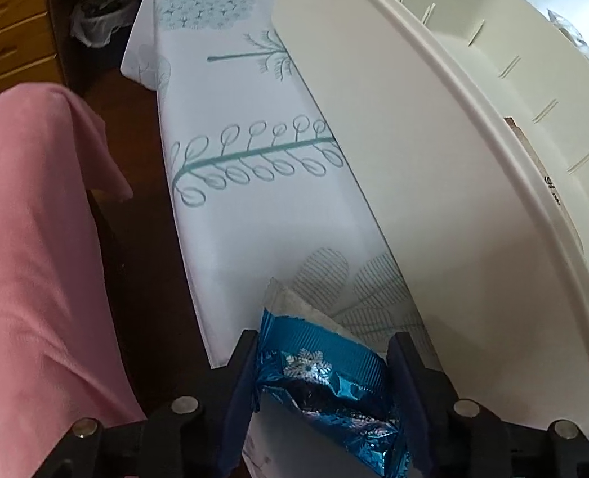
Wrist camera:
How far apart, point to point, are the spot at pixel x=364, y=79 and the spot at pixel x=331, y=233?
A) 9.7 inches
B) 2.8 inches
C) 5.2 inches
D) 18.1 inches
B)
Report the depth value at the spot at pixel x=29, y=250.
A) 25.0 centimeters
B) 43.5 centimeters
A)
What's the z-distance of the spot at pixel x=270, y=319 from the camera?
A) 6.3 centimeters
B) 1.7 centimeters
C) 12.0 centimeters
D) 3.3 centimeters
C)
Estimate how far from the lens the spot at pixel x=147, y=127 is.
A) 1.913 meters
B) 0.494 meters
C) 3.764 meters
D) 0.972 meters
D)
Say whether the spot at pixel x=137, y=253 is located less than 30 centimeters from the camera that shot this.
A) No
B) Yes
A)
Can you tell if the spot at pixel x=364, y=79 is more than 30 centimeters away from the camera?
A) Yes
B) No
B)
